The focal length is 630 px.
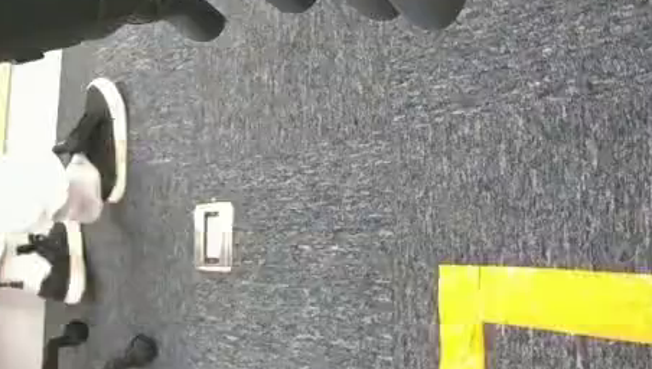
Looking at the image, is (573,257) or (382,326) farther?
(382,326)

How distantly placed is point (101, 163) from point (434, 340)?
93.8cm

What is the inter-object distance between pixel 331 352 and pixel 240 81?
467 mm

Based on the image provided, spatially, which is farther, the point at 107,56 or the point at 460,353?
the point at 107,56

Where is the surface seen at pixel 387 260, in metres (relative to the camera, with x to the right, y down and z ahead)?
(0.074, 0.093, 0.773)

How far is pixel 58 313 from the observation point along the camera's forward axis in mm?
1533

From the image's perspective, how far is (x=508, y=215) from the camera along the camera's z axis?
654 millimetres

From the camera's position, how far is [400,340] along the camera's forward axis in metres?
0.749

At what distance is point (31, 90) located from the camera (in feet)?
5.364

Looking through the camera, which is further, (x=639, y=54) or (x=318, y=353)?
(x=318, y=353)

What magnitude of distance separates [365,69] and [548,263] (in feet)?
1.135

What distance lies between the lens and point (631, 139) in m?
0.569

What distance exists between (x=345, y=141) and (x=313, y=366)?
0.310 m

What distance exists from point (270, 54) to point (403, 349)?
49.5 centimetres

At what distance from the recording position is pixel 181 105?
1.171m

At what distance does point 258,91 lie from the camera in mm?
993

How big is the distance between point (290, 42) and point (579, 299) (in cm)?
55.5

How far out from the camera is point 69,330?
1.395 meters

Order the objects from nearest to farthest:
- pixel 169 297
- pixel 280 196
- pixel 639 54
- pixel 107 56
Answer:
pixel 639 54, pixel 280 196, pixel 169 297, pixel 107 56

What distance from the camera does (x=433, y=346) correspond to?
71.3 centimetres

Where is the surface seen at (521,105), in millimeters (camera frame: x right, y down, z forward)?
(200, -81, 651)

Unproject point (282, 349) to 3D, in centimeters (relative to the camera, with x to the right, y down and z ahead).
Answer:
(-6.5, 24.1, 91.2)

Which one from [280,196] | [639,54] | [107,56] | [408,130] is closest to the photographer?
[639,54]
